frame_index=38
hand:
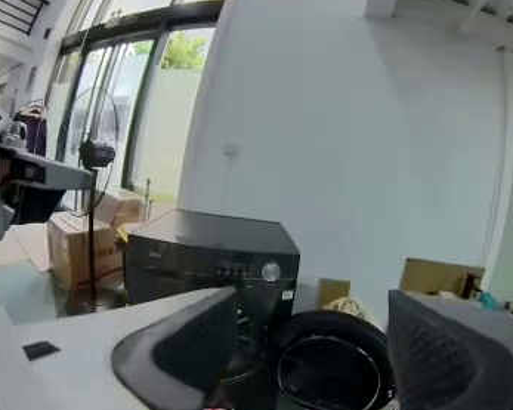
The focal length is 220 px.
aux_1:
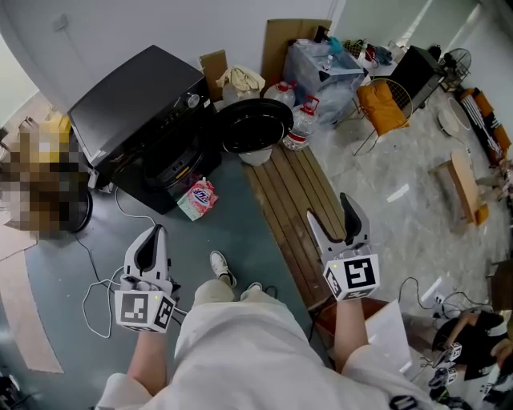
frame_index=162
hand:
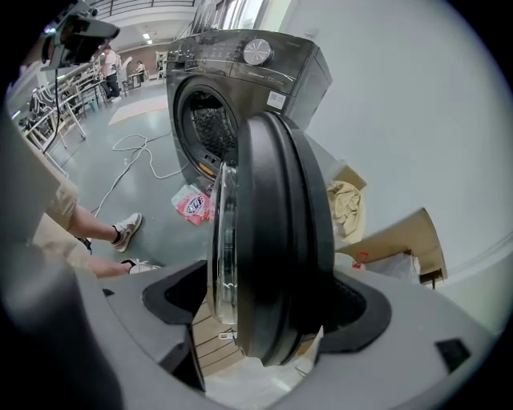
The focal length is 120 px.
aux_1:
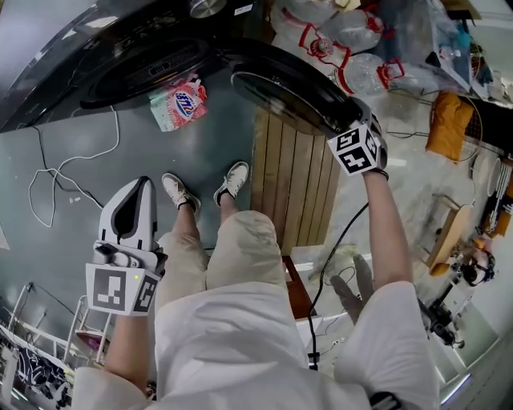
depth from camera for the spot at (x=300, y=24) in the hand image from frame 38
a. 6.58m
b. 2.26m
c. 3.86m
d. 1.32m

d

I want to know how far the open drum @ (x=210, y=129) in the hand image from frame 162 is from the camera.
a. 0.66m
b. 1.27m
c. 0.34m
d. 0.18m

a

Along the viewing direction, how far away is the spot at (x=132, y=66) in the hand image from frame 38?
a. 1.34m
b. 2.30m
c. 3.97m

b

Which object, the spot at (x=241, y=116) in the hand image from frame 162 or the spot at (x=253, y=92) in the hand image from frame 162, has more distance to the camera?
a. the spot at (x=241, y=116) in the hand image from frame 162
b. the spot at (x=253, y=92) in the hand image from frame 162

a

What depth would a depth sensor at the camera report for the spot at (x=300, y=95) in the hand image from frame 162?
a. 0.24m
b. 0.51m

a

